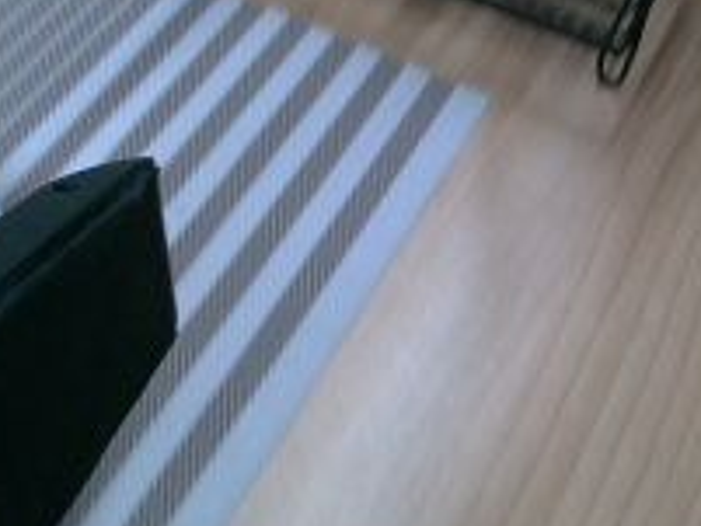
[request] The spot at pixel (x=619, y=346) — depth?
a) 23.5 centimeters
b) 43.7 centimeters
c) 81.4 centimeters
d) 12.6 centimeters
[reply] a) 23.5 centimeters
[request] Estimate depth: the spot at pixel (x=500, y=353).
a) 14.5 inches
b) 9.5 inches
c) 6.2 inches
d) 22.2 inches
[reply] b) 9.5 inches
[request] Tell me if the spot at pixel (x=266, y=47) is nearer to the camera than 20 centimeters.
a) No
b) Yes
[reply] a) No
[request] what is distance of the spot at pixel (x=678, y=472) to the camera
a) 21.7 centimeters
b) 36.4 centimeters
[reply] a) 21.7 centimeters
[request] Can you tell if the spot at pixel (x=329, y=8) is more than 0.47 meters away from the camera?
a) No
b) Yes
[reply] a) No
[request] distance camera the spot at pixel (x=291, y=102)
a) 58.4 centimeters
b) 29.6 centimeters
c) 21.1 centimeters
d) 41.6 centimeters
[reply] b) 29.6 centimeters
